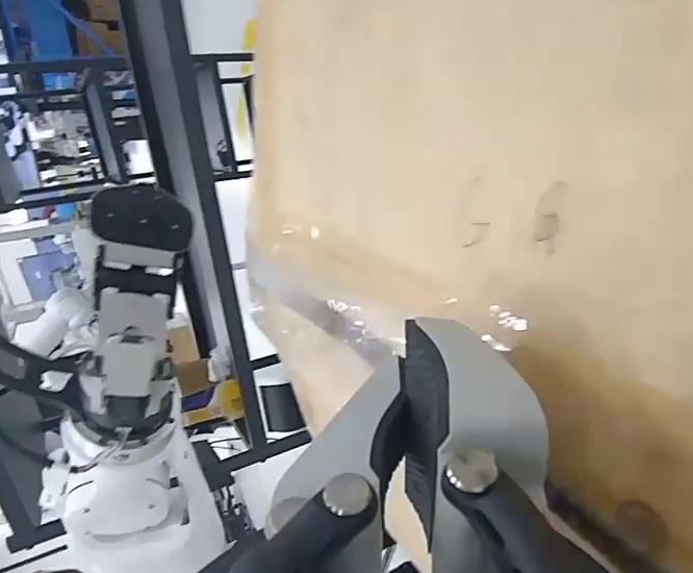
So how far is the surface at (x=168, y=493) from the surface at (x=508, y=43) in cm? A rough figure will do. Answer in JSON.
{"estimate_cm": 42}
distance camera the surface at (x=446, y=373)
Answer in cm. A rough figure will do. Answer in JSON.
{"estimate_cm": 9}
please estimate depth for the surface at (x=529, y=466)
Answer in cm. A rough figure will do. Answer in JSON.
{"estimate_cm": 8}
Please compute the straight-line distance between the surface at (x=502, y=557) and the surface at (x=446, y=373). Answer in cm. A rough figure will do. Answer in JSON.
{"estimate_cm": 3}
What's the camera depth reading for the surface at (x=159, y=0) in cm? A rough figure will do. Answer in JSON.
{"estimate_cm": 64}
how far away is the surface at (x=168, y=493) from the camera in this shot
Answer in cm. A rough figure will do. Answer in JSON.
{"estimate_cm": 41}
